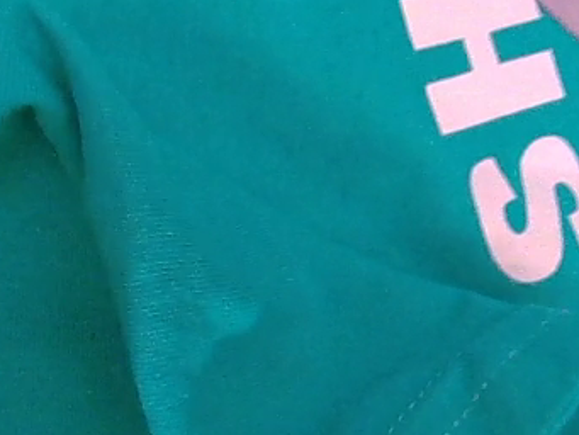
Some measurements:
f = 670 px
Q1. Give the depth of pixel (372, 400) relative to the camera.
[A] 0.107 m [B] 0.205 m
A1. A

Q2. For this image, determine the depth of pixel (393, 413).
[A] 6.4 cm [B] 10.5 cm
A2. B

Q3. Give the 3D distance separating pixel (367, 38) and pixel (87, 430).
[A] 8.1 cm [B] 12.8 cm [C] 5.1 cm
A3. A

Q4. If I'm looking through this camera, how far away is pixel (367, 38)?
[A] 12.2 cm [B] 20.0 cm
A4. A

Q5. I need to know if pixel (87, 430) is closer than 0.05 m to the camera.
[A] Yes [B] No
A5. B

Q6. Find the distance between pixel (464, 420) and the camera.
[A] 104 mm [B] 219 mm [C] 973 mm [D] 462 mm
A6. A

